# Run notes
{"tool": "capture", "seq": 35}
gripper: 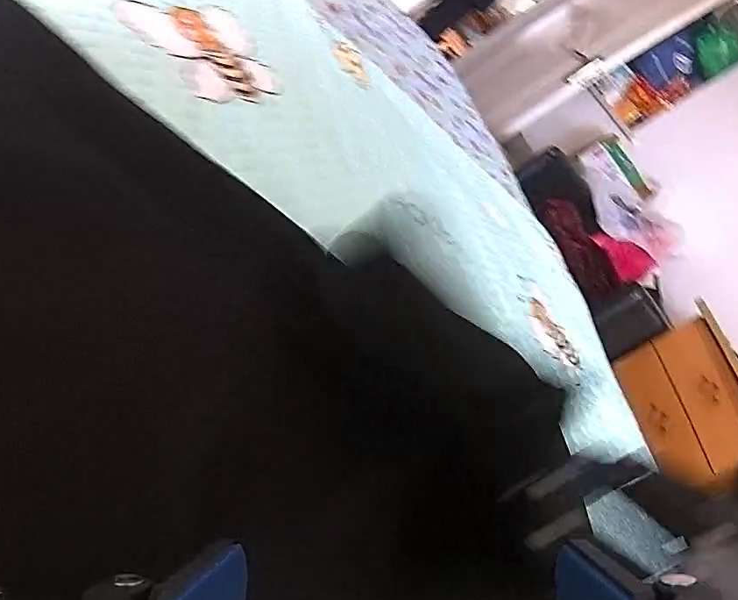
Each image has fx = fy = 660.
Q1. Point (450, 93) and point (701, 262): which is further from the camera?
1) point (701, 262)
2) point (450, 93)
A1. 1

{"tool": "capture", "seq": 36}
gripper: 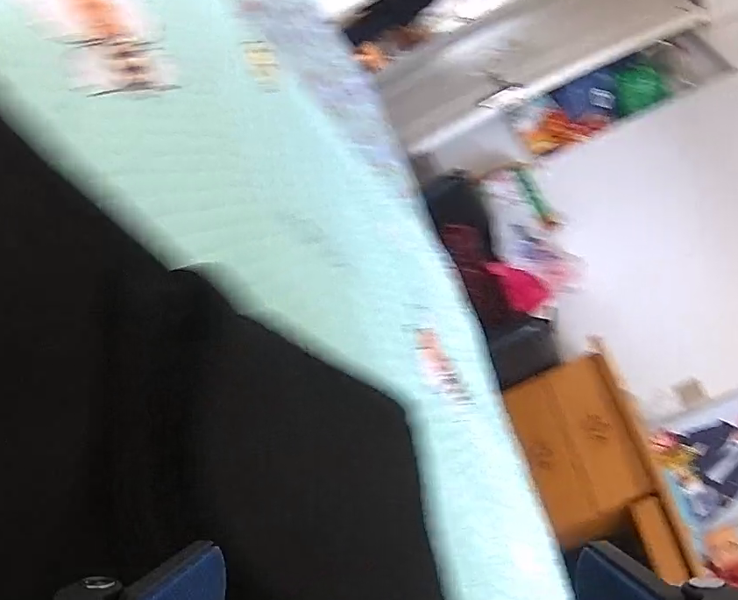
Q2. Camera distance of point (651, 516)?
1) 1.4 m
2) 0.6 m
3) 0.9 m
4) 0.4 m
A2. 1

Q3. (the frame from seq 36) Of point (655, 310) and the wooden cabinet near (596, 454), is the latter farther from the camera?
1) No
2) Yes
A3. 1

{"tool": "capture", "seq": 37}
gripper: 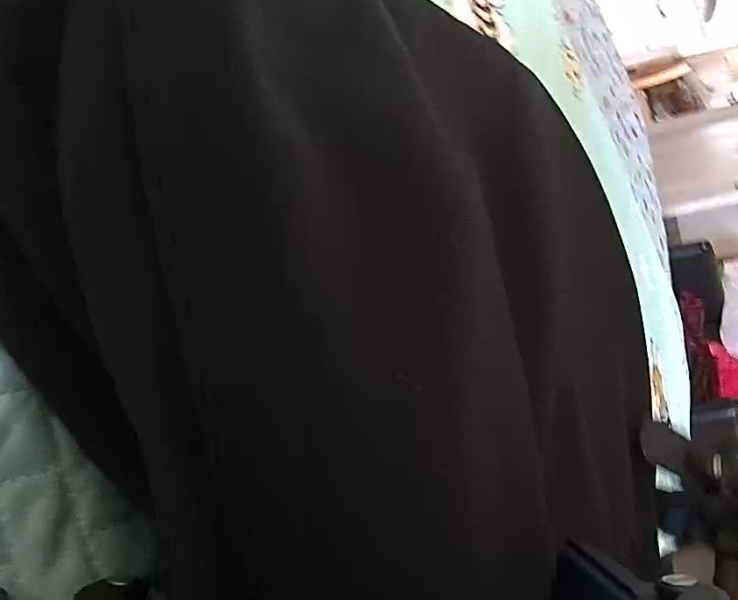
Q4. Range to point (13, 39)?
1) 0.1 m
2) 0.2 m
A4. 1

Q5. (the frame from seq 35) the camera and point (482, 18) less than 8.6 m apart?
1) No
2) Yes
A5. 2

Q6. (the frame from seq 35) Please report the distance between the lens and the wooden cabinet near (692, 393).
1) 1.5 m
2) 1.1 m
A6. 1

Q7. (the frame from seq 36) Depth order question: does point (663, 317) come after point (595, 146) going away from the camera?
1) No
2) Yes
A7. 1

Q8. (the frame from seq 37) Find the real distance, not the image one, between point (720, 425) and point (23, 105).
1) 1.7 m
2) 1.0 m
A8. 1

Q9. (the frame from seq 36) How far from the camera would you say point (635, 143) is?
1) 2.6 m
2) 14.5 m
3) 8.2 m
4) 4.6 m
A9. 1

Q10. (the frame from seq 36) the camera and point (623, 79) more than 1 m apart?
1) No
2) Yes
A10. 2

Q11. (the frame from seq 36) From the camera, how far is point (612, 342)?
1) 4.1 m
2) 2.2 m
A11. 2

